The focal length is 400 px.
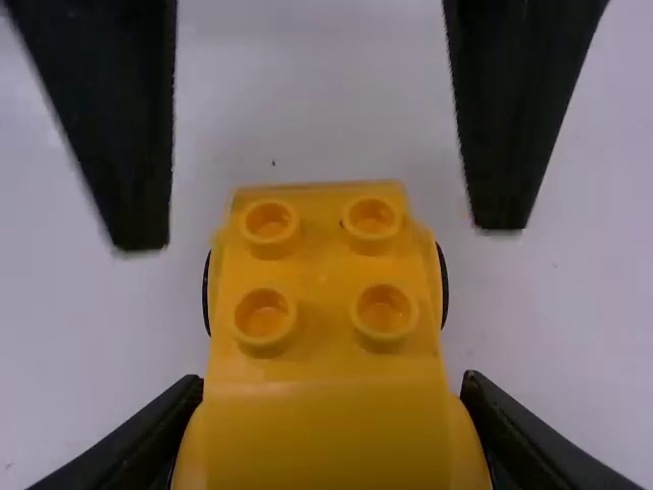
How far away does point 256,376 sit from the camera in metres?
0.061

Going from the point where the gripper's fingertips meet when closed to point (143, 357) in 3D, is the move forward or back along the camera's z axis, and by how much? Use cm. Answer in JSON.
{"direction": "forward", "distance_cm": 2.0}

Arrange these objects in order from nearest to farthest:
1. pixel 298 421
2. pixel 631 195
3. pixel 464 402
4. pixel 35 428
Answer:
pixel 298 421
pixel 464 402
pixel 35 428
pixel 631 195

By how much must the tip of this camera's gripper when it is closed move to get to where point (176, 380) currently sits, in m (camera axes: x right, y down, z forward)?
(-0.043, 0.002, 0.016)

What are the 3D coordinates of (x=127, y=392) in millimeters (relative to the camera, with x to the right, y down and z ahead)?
(-55, 39, 109)

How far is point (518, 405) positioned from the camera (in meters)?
0.071

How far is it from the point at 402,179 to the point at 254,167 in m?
0.059

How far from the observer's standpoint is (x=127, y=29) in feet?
0.184

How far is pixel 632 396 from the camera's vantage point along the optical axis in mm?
107

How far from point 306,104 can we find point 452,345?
0.417ft

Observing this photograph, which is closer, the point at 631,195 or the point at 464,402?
the point at 464,402

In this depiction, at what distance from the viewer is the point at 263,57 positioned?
8.36 inches

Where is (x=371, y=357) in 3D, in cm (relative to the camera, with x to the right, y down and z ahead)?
(0.7, 1.7, 6.2)

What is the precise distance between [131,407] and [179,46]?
0.196 m

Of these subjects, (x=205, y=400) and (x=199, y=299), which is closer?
(x=205, y=400)

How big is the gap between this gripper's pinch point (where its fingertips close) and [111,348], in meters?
0.068

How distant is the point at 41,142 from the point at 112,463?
16.9 centimetres

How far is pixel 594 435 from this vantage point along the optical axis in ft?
0.332

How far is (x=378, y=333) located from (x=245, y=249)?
0.029 m

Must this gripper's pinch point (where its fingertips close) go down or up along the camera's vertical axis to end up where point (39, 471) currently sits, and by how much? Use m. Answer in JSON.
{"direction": "down", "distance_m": 0.020}

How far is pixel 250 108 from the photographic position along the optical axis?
185 mm

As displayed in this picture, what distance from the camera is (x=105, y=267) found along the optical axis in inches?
5.27

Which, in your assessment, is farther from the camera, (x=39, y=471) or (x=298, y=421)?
(x=39, y=471)

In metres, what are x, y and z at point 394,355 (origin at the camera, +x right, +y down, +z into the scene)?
(0.010, 0.016, 0.062)

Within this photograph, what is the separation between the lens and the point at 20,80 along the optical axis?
0.666ft

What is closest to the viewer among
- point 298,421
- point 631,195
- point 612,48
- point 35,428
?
point 298,421

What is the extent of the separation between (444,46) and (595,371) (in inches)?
7.07
